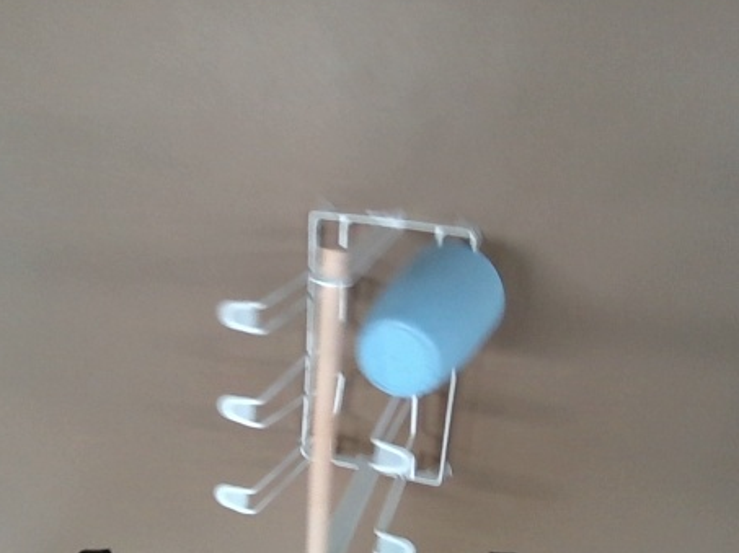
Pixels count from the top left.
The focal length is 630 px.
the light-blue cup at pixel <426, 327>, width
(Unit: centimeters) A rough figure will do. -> 7 cm.
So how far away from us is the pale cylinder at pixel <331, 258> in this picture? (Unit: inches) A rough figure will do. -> 14 in.
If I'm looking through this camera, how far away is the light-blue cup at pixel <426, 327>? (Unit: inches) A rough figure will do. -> 14 in.
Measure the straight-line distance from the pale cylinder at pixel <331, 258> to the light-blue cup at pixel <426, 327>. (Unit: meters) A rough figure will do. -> 0.07 m.
